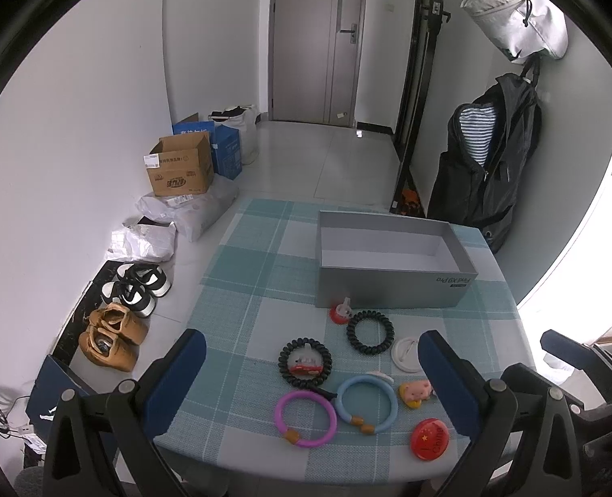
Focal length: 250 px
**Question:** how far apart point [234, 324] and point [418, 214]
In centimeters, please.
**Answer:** Approx. 104.9 centimeters.

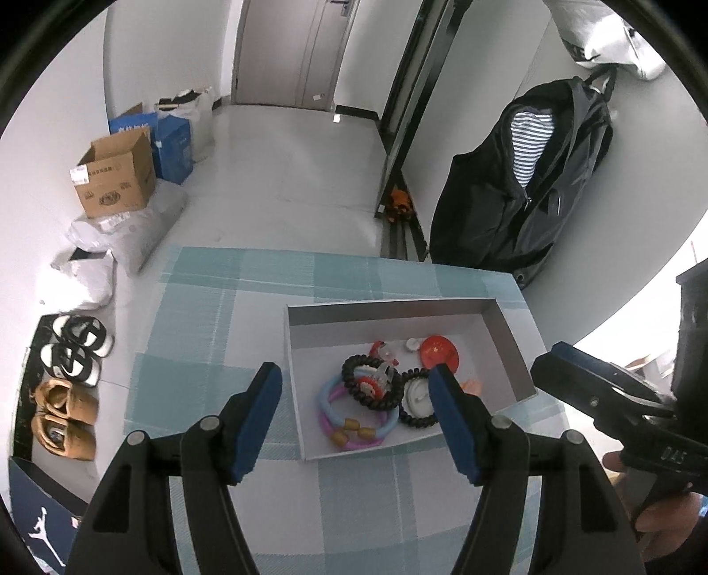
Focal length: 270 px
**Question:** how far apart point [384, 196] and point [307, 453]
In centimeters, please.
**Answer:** Approx. 93.6 centimeters.

